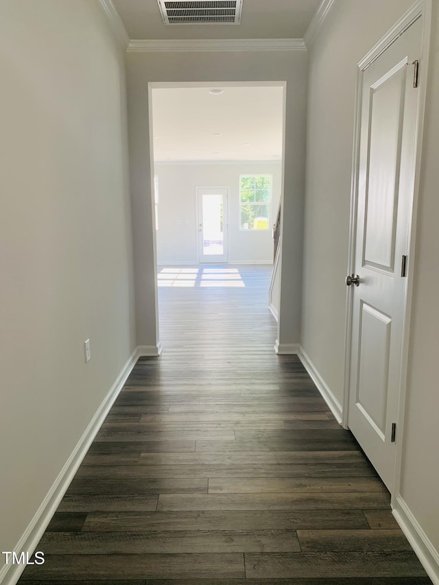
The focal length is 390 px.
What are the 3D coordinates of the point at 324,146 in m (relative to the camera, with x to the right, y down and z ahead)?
(0.77, -1.08, 2.88)

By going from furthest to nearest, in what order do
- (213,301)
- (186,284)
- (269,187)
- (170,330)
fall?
(269,187) → (186,284) → (213,301) → (170,330)

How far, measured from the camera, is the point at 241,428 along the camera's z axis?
245cm

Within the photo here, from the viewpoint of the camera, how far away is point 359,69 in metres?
2.14

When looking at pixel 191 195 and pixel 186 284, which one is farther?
pixel 191 195

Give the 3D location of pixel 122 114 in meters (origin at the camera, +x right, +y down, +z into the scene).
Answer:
(-0.79, -1.45, 3.20)

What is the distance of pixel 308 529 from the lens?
1.64 metres

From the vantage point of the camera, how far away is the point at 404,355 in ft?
5.33

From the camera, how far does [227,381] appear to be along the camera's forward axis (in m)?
3.18

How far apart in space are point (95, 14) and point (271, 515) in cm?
303

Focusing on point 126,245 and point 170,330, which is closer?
point 126,245

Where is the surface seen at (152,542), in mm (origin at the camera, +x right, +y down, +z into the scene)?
(-270, 1008, 1577)

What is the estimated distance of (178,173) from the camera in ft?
35.3

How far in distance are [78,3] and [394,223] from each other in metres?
2.08

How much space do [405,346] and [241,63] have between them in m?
2.82

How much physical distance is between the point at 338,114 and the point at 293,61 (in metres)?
1.17

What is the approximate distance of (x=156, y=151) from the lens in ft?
29.0

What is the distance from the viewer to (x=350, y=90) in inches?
90.4

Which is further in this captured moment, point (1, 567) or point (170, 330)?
point (170, 330)

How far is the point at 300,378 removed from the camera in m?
3.23

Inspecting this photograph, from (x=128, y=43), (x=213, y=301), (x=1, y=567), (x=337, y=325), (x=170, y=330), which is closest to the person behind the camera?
(x=1, y=567)

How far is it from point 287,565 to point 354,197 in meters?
1.82

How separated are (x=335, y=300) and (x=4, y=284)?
2005mm
